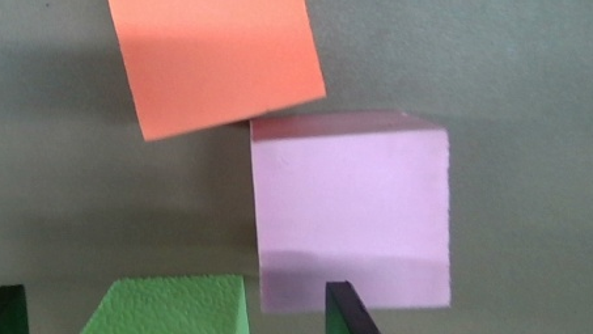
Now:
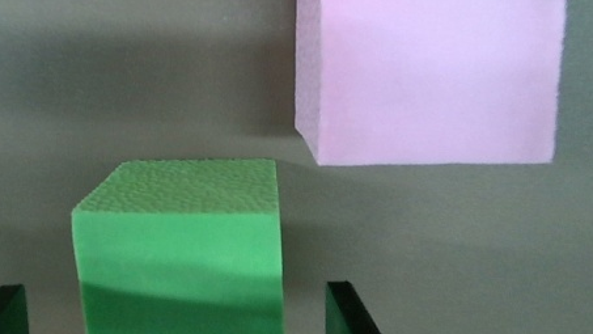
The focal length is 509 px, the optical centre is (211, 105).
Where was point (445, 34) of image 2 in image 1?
[355, 209]
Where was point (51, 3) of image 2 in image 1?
[47, 150]
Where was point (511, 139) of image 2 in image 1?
[414, 288]
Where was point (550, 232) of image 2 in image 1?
[484, 328]
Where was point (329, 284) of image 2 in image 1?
on the gripper
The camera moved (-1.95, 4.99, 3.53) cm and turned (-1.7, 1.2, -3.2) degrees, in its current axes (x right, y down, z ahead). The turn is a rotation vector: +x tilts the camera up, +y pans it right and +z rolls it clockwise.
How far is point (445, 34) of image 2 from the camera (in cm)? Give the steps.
Same point in image 1: (355, 209)
Lens distortion: small
With the camera's turn undone = (355, 209) rotated by (1.7, -1.2, 3.2) degrees = (337, 200)
Parallax in y = 200 − 34 = 166 px
Pixels from centre = 200 − 105 = 95 px
Depth = (focal length × move down − pixels from centre × move ahead) / parallax = (509 × 4.99 − 95 × 3.53) / 166 = (2539.91 − 335.35) / 166 = 2204.56 / 166 = 13.3 cm
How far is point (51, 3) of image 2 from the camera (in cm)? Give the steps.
Same point in image 1: (47, 150)
Lens distortion: small
With the camera's turn undone = (47, 150) rotated by (1.7, -1.2, 3.2) degrees = (34, 126)
Parallax in y = 126 − 3 = 123 px
Pixels from centre = 126 − 105 = 21 px
Depth = (focal length × move down − pixels from centre × move ahead) / parallax = (509 × 4.99 − 21 × 3.53) / 123 = (2539.91 − 74.13) / 123 = 2465.78 / 123 = 20.0 cm
